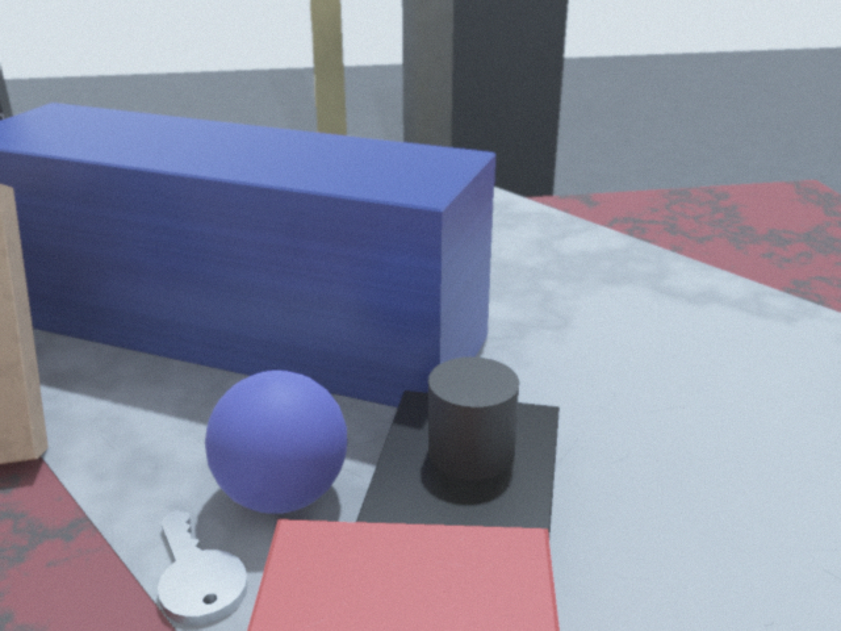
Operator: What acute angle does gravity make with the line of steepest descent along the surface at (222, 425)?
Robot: 39 degrees
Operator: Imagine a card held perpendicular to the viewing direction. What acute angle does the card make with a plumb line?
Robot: 29 degrees
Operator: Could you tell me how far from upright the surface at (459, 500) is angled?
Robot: 90 degrees
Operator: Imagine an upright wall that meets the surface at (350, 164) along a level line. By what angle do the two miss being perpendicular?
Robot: 0 degrees
